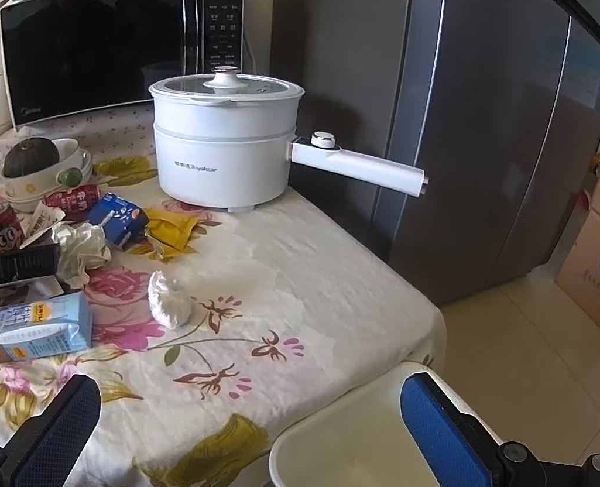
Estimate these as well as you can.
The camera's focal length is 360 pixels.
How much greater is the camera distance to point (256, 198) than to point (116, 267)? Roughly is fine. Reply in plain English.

Estimated 134 mm.

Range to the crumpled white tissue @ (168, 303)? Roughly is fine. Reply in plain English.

Somewhere near 316 mm.

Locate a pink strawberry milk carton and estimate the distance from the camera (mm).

I can't answer that: there isn't a pink strawberry milk carton in the photo.

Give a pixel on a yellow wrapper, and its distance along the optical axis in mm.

(171, 229), 451 mm

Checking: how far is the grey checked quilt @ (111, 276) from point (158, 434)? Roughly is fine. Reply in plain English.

I can't answer that: there isn't a grey checked quilt in the photo.

